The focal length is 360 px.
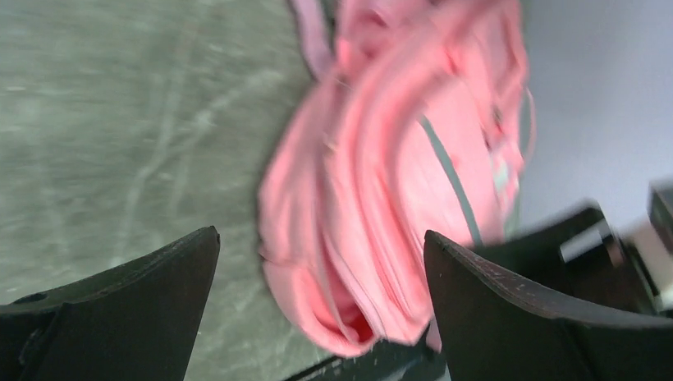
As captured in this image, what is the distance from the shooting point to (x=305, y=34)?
34.2 cm

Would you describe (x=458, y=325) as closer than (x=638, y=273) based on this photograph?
Yes

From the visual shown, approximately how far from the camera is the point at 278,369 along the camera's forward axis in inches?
14.23

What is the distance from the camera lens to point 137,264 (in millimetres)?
99

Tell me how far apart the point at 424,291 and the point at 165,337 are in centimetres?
27.4

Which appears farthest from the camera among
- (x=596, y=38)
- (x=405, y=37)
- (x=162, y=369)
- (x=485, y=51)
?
(x=596, y=38)

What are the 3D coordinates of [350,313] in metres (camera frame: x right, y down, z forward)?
(0.013, 0.114, 0.326)

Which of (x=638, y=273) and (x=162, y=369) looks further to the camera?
(x=638, y=273)

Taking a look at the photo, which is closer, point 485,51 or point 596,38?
point 485,51

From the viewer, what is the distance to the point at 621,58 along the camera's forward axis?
659 mm

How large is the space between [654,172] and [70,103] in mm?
849

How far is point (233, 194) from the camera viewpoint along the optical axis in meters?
0.32

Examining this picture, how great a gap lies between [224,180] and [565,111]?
2.381 ft

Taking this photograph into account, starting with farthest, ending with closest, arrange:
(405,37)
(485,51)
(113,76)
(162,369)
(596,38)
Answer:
(596,38) → (485,51) → (405,37) → (113,76) → (162,369)

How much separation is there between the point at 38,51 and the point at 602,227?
16.51 inches

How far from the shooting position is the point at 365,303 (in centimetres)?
29.0

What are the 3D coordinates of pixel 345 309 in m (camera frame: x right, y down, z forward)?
(0.008, 0.108, 0.320)

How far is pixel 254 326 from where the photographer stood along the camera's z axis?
1.107ft

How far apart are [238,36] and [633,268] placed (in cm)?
36.1

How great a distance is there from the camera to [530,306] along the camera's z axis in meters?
0.07

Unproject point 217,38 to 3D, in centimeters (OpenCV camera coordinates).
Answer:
(-10.0, -12.7, 29.5)

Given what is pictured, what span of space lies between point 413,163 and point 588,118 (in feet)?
2.04

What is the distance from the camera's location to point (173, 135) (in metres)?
0.28
